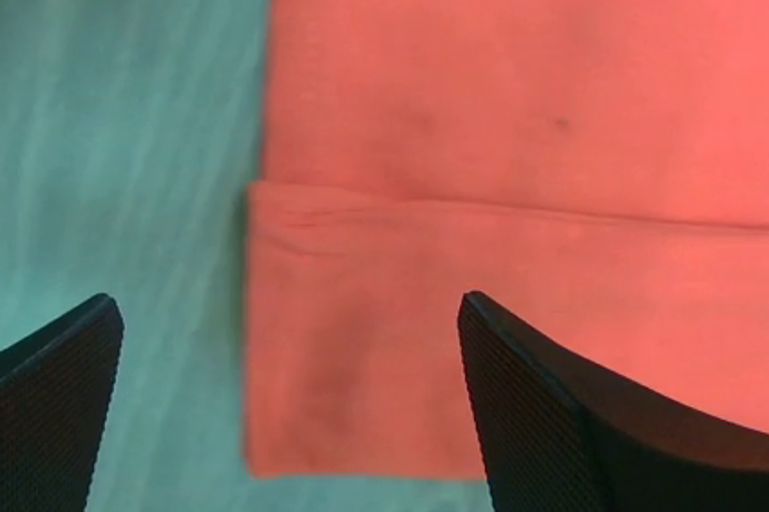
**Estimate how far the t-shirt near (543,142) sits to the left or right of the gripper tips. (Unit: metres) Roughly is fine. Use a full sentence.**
The lateral offset of the t-shirt near (543,142) from the gripper fingertips is 0.07 m to the right.

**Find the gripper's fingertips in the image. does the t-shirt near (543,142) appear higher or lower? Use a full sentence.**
In the image, the t-shirt near (543,142) appears higher than the gripper's fingertips.

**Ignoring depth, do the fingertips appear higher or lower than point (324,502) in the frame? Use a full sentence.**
The fingertips are higher in the frame.

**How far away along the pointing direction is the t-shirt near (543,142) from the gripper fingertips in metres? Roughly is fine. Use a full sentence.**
Counting only the direction the gripper points, the t-shirt near (543,142) is ahead of the jaw tips by 0.07 m.

